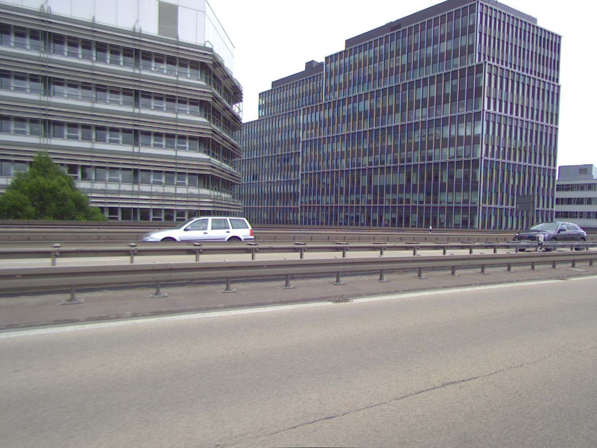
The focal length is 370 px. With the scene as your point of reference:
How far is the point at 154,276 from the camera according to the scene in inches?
261

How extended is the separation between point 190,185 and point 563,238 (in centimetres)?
3916

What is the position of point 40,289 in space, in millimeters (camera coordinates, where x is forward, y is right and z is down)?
(6631, -4478, 1093)

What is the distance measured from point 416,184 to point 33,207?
217ft

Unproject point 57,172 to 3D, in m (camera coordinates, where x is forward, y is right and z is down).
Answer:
(25.88, -16.34, -3.34)

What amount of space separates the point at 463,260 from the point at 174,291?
773 centimetres

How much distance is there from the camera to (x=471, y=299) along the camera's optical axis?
7.35m

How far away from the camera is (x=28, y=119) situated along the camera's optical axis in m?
39.8

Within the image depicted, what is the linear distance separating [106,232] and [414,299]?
1714 cm

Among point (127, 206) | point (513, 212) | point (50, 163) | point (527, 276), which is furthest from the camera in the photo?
point (513, 212)

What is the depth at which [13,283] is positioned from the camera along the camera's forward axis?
5.77m

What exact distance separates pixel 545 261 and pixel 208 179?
38.0 m

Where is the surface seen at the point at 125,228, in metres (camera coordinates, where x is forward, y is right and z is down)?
(19.65, -9.00, 0.24)

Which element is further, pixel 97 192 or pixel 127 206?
pixel 127 206

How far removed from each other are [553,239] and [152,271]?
1570 cm

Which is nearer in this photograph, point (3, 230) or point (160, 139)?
point (3, 230)

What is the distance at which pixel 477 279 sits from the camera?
974cm

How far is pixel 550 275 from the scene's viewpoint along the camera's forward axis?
1113 centimetres

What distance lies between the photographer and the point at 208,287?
755 centimetres

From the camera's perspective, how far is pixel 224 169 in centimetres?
5576

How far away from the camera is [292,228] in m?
23.9

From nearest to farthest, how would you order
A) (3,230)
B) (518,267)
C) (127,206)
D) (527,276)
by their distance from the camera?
(527,276)
(518,267)
(3,230)
(127,206)

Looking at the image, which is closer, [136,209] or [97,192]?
[97,192]
